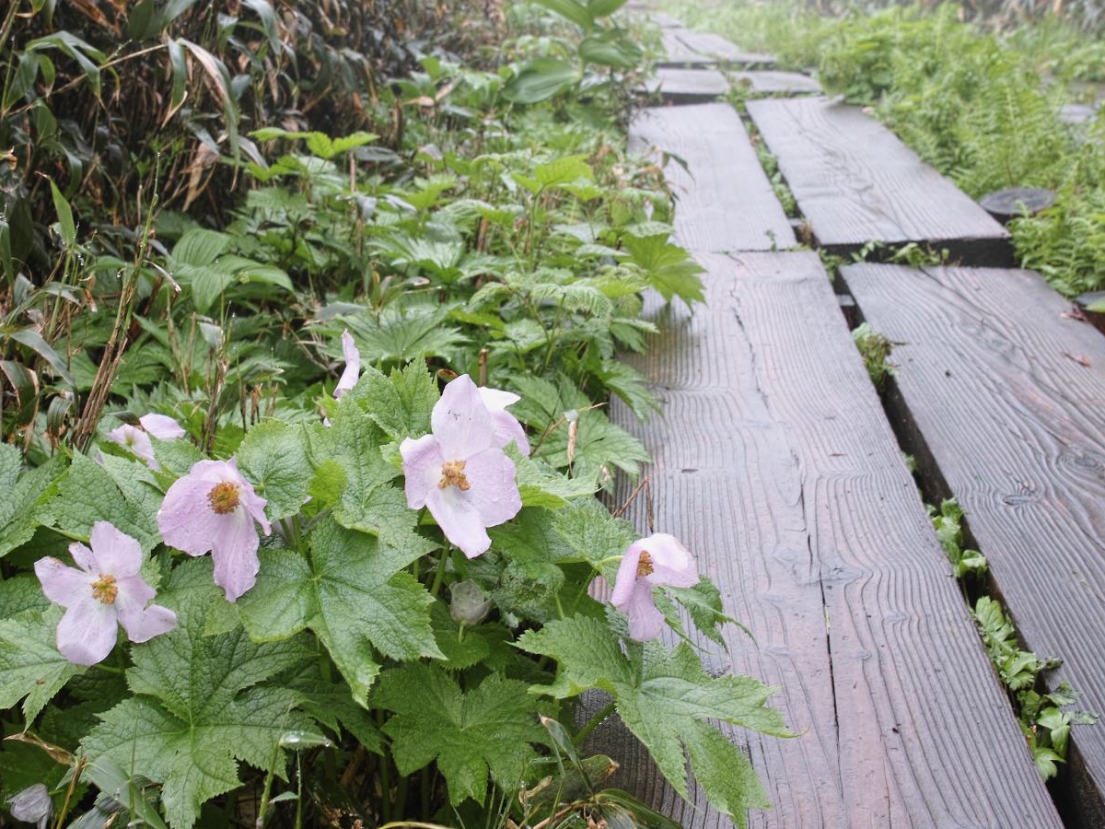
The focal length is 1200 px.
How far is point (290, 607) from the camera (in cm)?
58.4
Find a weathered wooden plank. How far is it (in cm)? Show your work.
Position in the image: (871, 184)
Edge pixels: (749, 113), (1011, 262)
Span in pixels = sqrt((1011 - 749)^2 + (262 - 113)^2) = 301 px
Physical span ≈ 51.2 cm
Depth = focal length * physical span / span in pixels = 1200 * 51.2 / 301 = 204.1 cm
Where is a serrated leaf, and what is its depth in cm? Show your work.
Position in the image: (668, 707)
Edge pixels: (548, 626), (763, 792)
Span in pixels = sqrt((763 - 548)^2 + (792 - 626)^2) = 272 px
Physical span ≈ 14.0 cm
Depth = focal length * physical span / span in pixels = 1200 * 14.0 / 272 = 61.8 cm
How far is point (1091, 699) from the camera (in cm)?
79.3
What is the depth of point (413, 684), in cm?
63.0
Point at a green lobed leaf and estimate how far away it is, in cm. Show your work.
Position in the image: (199, 706)
Edge pixels: (160, 808), (235, 631)
Span in pixels = sqrt((235 - 160)^2 + (808 - 631)^2) = 192 px
Physical span ≈ 9.3 cm
Depth = focal length * physical span / span in pixels = 1200 * 9.3 / 192 = 58.1 cm
